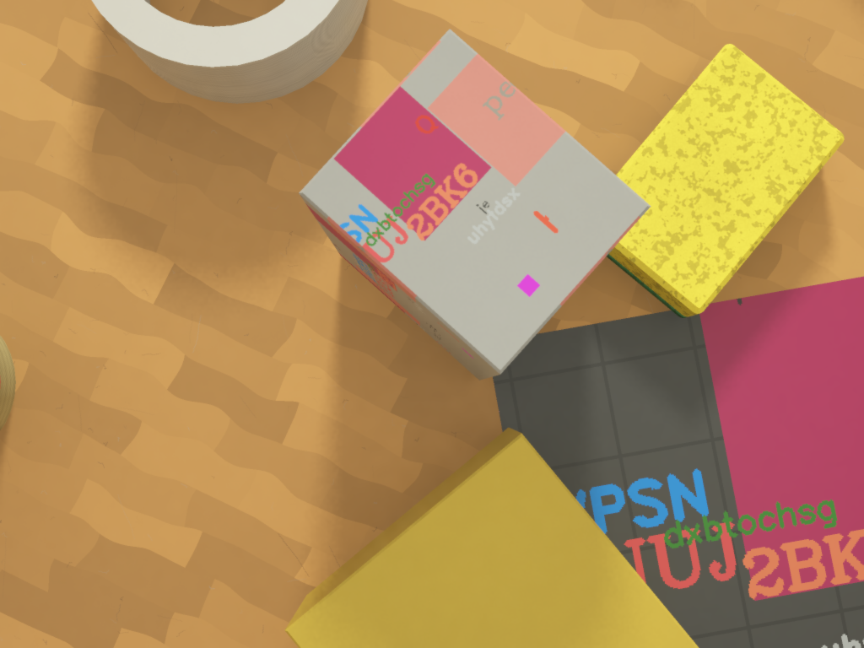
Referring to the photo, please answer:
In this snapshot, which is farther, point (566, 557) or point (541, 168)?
point (566, 557)

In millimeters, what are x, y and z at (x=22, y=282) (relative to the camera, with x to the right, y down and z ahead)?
(-162, -17, 422)

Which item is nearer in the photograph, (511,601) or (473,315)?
(473,315)

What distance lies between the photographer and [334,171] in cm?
29.1

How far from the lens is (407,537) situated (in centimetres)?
35.3

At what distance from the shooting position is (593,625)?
0.351 meters

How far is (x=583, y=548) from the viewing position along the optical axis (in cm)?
35.2

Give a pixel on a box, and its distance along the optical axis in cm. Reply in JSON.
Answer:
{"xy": [470, 207], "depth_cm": 29.0}

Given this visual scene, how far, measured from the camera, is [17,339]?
1.381 ft

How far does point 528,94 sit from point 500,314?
0.546 feet

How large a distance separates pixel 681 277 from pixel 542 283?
0.124 metres

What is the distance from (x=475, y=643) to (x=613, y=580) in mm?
50

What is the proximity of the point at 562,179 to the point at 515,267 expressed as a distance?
2.7 cm

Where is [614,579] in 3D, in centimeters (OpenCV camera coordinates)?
(6.0, 8.4, 35.2)

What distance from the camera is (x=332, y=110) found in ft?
1.400

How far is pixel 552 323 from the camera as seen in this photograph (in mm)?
421

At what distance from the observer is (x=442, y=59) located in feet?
0.960

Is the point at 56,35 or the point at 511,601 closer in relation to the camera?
the point at 511,601
